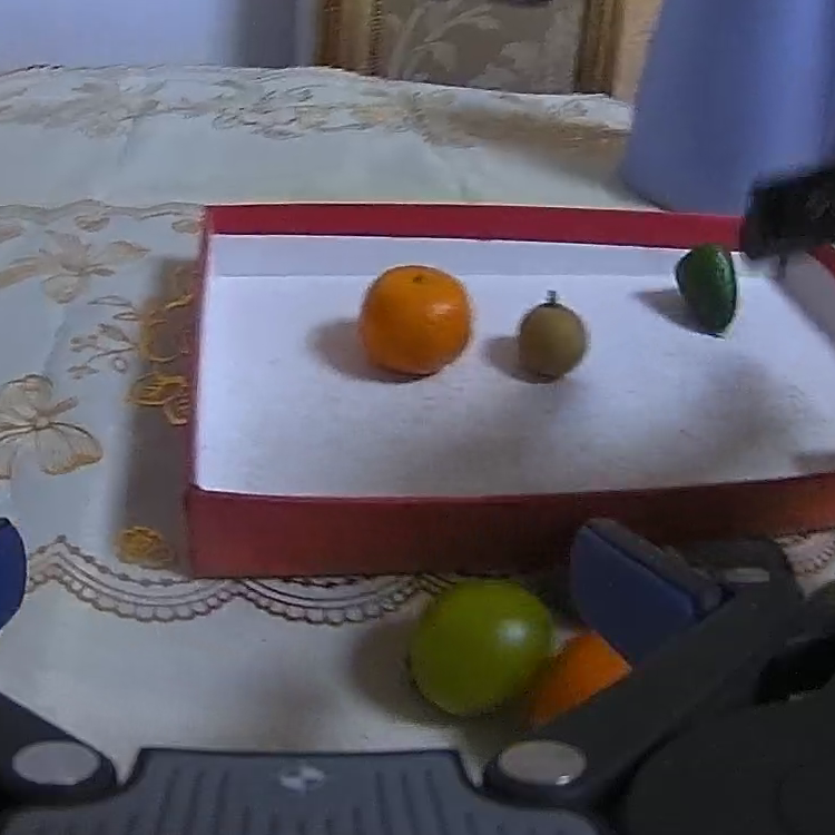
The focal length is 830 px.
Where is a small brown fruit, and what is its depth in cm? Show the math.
Pixel: (549, 340)
Edge pixels: (523, 367), (576, 314)
Span in pixels = √((576 - 523)² + (367 - 314)²) = 75 px
Actual span ≈ 3.0 cm
Depth = focal length × actual span / span in pixels = 830 × 3.0 / 75 = 33.2 cm
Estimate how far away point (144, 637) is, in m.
0.212
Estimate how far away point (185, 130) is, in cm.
56.4
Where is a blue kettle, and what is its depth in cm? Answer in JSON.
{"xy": [754, 58], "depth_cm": 42.7}
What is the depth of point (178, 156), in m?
0.519
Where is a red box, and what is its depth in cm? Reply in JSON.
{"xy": [321, 465], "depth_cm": 27.6}
